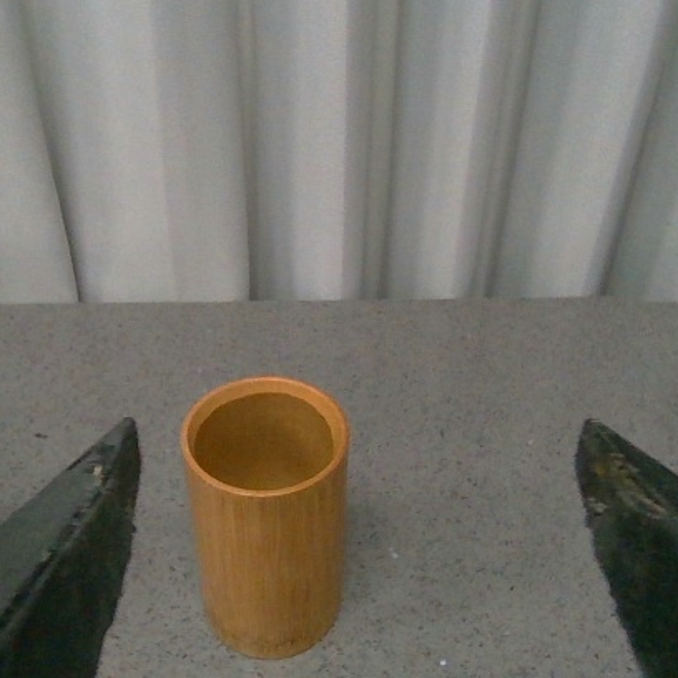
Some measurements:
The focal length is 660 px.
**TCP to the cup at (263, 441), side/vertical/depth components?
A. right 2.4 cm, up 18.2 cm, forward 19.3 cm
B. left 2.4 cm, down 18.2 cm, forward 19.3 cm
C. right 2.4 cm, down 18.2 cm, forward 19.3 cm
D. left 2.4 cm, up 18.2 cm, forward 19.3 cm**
B

